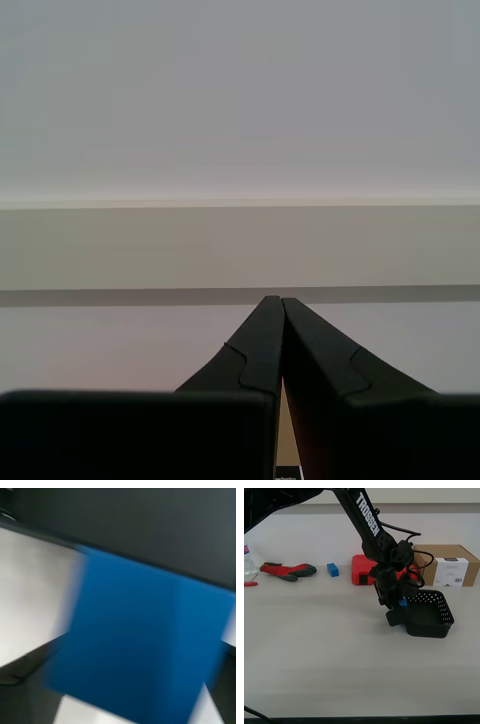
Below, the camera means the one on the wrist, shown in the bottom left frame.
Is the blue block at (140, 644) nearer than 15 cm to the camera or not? Yes
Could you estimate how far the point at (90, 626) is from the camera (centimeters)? 6.4 cm, roughly.
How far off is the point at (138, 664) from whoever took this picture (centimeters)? Estimated at 6.3 cm.
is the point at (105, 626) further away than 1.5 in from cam Yes
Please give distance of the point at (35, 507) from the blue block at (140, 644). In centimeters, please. They're about 13.7 cm apart.
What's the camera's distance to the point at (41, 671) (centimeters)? Somewhere near 6.5 cm.
